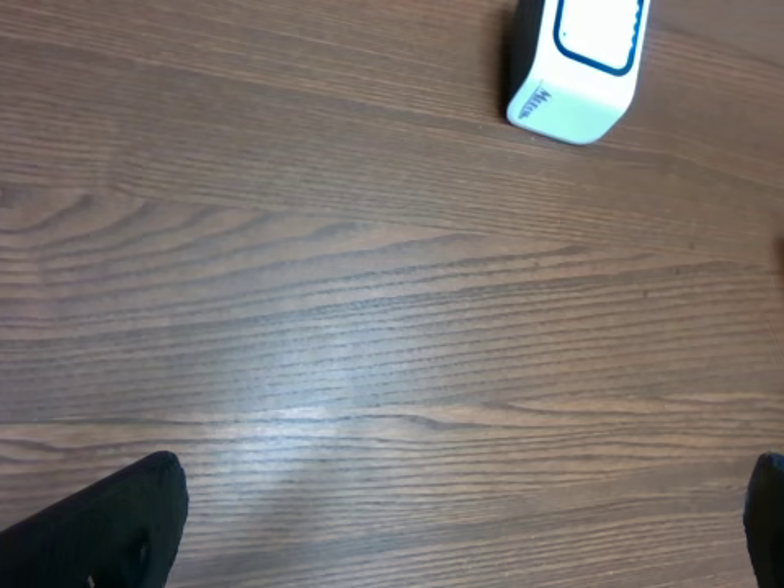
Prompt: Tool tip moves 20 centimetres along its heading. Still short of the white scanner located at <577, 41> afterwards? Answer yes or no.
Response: Yes.

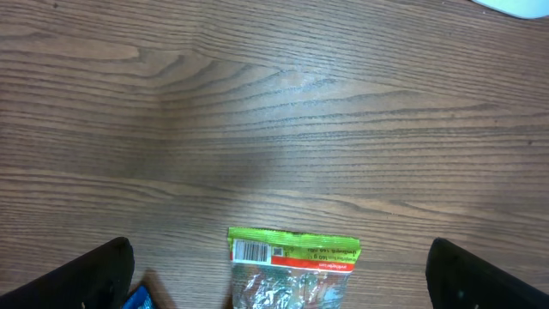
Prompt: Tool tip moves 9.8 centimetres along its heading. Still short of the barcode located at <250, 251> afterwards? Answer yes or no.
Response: Yes.

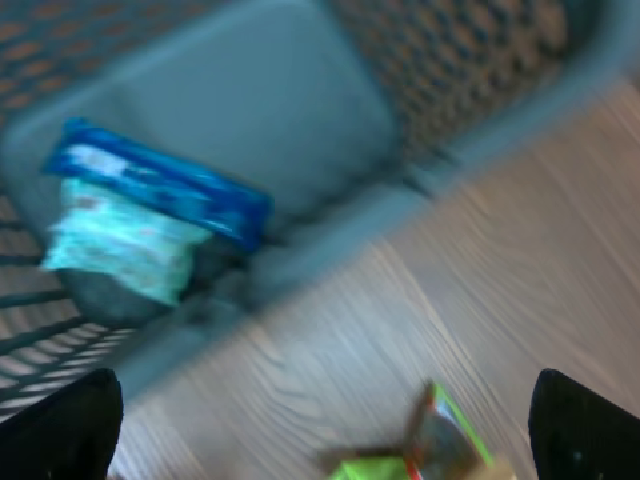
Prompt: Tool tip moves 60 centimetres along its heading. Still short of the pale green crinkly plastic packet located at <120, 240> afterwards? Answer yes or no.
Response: No.

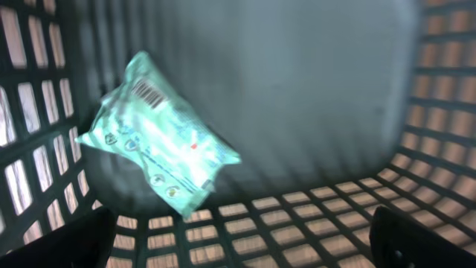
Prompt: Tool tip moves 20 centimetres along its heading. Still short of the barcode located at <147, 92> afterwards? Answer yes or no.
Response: No.

